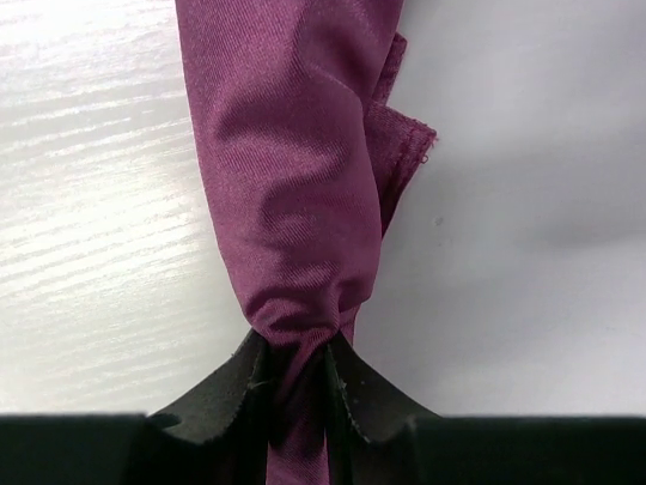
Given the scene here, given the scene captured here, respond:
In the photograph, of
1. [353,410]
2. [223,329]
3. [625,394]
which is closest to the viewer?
[353,410]

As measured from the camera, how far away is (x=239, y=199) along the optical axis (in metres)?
0.111

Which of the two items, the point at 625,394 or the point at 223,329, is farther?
the point at 625,394

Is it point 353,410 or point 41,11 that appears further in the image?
point 41,11

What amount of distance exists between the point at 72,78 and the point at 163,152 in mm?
30

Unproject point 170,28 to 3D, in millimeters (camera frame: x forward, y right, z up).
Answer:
(125, -41, 57)

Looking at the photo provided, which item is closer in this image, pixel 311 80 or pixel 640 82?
pixel 311 80

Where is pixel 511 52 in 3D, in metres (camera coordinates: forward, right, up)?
(0.140, 0.055, 0.055)

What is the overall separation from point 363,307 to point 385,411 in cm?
8.0

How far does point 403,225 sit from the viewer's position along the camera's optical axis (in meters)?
0.152

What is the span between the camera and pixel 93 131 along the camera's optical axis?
130mm

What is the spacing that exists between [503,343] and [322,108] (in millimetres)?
114

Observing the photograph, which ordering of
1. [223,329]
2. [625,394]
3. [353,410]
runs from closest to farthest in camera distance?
1. [353,410]
2. [223,329]
3. [625,394]

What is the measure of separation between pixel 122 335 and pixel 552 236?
5.78 inches

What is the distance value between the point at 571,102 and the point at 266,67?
0.324 ft

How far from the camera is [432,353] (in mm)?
168

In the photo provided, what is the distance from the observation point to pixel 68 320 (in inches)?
5.69

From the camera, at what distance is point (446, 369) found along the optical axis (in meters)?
0.171

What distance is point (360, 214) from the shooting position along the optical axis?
116 mm

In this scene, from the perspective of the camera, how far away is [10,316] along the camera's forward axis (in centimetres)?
14.1

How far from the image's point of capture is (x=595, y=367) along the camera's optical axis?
0.180 meters

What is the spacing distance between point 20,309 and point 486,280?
15.2 cm

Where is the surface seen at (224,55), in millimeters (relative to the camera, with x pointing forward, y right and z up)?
(106, -22, 42)
